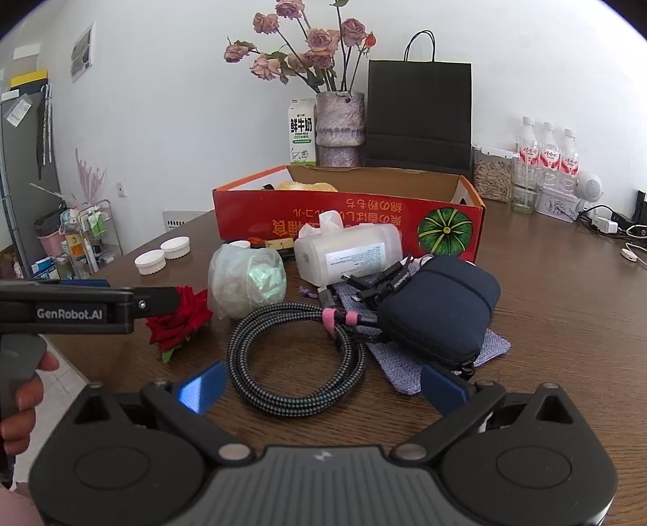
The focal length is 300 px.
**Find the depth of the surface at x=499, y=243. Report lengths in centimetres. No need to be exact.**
37 centimetres

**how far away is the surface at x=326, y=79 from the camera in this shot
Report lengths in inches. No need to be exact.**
24 inches

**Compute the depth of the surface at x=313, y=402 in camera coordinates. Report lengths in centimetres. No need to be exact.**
16 centimetres

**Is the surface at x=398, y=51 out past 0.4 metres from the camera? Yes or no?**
yes

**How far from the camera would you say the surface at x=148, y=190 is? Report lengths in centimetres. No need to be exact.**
122 centimetres

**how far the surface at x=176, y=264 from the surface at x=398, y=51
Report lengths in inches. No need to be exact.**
30 inches

